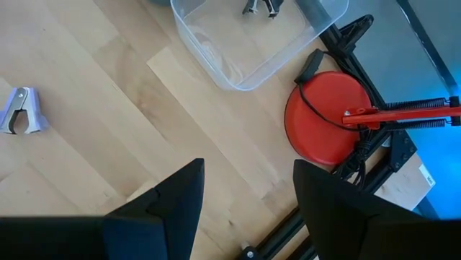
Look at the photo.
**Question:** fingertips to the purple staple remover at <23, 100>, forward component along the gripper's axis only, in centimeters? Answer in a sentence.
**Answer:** Along the tool axis, the purple staple remover at <23, 100> sits beyond the tool tip by 17 centimeters.

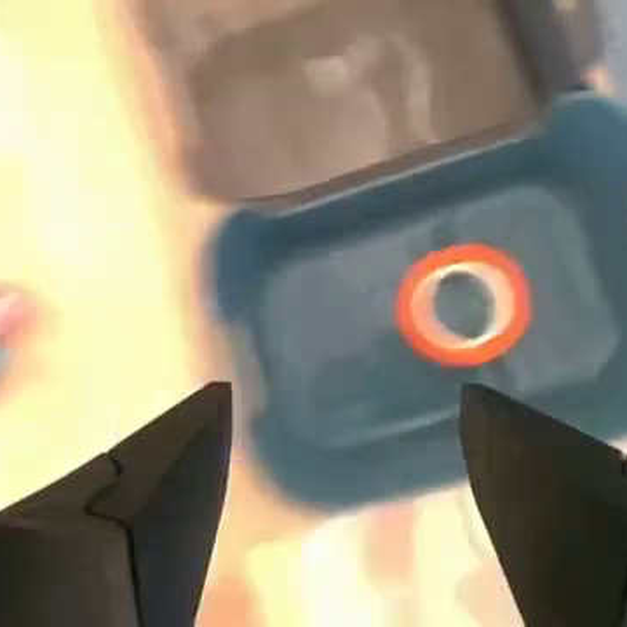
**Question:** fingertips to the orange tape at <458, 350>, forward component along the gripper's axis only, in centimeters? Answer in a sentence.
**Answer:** Along the tool axis, the orange tape at <458, 350> sits beyond the tool tip by 18 centimeters.

